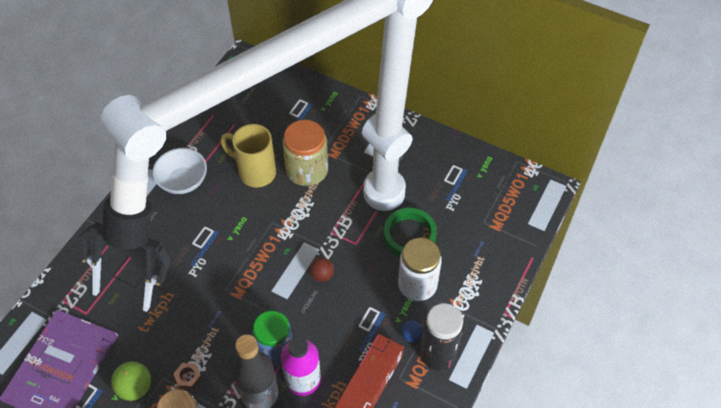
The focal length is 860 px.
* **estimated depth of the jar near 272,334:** 136 cm.
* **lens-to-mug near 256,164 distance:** 157 cm.
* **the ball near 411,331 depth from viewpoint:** 143 cm.
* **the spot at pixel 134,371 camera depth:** 137 cm.
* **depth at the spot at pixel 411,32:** 125 cm.
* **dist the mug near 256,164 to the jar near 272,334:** 35 cm.
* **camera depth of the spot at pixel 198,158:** 163 cm.
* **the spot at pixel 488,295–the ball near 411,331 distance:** 17 cm.
